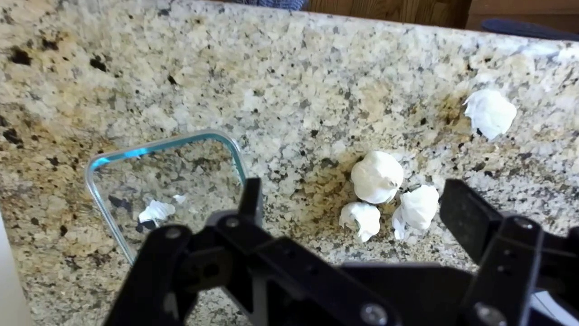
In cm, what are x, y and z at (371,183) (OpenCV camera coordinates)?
(8.9, 2.2, 37.1)

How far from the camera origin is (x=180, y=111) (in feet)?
1.232

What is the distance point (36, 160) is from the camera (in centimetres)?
39.6

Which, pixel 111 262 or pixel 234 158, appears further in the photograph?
pixel 111 262

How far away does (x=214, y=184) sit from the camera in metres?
0.415

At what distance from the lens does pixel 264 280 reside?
0.094 m

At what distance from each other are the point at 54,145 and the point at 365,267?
0.422 m

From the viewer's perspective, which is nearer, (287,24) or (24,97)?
(287,24)

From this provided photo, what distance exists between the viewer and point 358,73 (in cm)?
36.3

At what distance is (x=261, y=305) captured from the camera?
10.0 cm

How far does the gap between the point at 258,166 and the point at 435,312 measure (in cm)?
33.6

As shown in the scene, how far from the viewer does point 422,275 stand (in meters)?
0.092

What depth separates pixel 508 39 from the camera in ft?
1.175

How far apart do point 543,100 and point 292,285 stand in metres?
0.427

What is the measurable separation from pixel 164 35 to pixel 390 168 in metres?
0.277

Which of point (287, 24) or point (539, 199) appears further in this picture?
point (539, 199)

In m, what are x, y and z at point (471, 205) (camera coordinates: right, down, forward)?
(0.073, 0.017, 0.134)

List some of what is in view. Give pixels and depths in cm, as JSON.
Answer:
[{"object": "large bulb", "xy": [377, 176], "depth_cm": 36.5}, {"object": "smaller bulb", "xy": [360, 220], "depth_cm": 39.3}]
